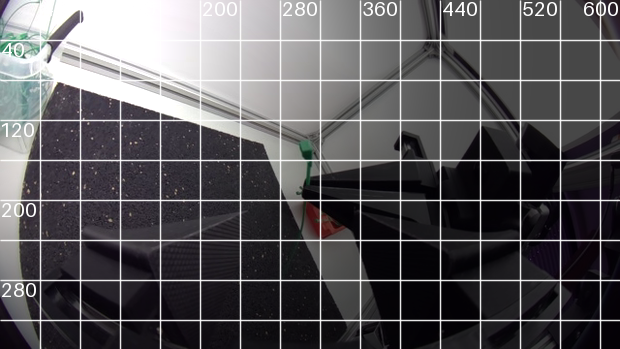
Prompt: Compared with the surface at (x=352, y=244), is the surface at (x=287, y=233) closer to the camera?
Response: yes

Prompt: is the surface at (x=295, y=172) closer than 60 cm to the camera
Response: no

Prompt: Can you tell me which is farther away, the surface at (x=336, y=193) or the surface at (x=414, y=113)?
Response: surface at (x=414, y=113)

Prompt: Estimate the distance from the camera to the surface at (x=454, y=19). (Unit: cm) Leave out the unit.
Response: 50.8

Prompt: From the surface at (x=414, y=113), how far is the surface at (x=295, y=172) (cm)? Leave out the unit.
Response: 53.0

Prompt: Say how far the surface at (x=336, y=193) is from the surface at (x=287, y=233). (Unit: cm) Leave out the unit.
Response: 41.7

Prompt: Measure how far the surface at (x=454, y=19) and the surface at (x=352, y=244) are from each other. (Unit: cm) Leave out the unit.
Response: 90.9

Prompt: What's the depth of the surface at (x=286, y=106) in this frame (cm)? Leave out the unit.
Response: 77.3

